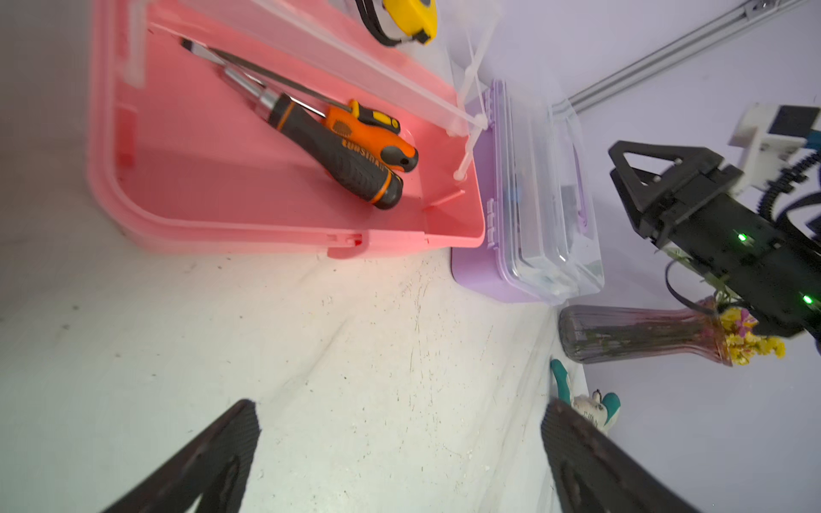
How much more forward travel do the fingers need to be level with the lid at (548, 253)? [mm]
190 mm
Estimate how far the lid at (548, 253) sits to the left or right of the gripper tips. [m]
0.141 m to the right
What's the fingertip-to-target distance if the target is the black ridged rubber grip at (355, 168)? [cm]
19.0 cm
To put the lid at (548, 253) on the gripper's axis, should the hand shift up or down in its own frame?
down
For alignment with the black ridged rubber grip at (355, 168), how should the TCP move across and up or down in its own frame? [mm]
42 mm to the left / 39 mm up
